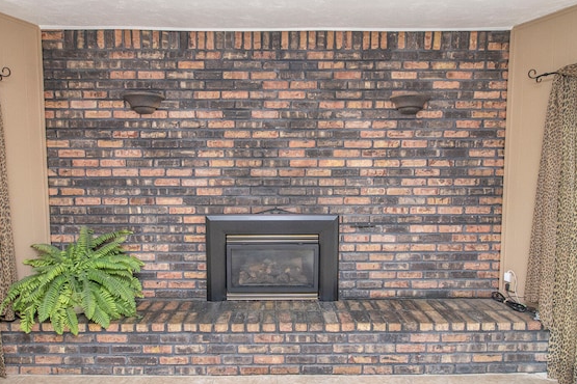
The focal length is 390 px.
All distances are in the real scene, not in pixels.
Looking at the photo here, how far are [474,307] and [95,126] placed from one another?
3255mm

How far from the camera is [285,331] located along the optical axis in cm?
267

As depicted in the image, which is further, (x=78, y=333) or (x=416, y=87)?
(x=416, y=87)

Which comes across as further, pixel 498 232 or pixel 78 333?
pixel 498 232

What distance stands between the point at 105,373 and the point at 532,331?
2.97 meters

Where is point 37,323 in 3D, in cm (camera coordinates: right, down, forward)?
(-172, 90, 259)

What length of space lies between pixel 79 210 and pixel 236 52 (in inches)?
69.8

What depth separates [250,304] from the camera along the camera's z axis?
3.04 metres

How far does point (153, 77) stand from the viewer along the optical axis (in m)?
3.05

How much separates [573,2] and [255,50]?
216 centimetres

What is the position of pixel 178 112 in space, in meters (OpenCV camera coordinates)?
(-0.87, -0.63, 3.06)

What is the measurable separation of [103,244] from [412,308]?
247 centimetres

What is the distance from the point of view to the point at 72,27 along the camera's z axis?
297cm

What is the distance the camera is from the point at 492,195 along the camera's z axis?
10.5 ft

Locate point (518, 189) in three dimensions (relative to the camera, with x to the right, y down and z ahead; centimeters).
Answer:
(178, -2, 309)

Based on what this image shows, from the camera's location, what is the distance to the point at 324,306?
301 cm

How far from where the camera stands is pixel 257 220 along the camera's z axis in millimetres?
3108

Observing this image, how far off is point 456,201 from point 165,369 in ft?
8.36

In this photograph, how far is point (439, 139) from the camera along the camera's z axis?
3158mm

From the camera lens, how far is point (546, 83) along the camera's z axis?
290cm
